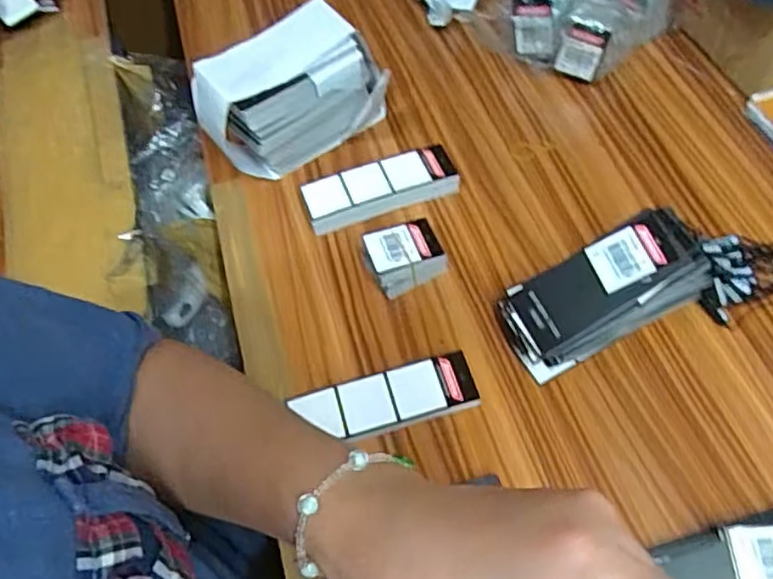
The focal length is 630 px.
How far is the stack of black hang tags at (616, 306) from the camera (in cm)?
42.0
